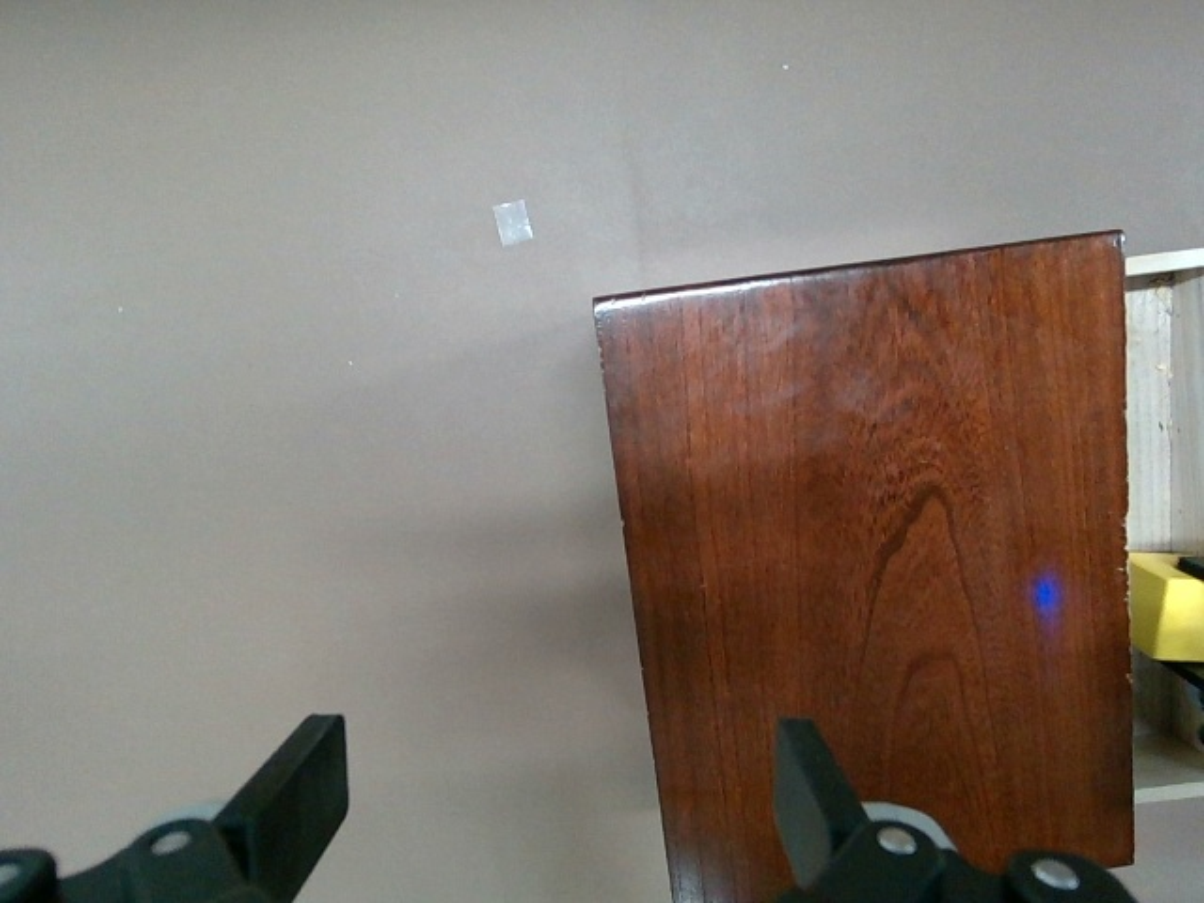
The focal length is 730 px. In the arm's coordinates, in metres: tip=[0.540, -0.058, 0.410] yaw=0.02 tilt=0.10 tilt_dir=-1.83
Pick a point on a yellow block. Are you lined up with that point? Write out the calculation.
Yellow block: at (1163, 597)
Spot straight below the gripper: (609, 439)
Error right in the image ~ 0.308 m
Error up in the image ~ -0.063 m
Image right, in the arm's axes = (cos(yaw), sin(yaw)) = (cos(0.02), sin(0.02)) = (1.000, 0.020)
Image up, in the arm's axes = (-sin(yaw), cos(yaw)) = (-0.020, 1.000)
Move = error right * image right + error up * image up = 0.308 * (1.000, 0.020) + (-0.063) * (-0.020, 1.000) = (0.309, -0.057) m
Goal = tip + move = (0.540, -0.058) + (0.309, -0.057) = (0.849, -0.115) m
Distance to move = sqrt(0.309**2 + (-0.057)**2) = 0.314 m
Lined up (within 0.02 m)? 0.314 >= 0.02, so no
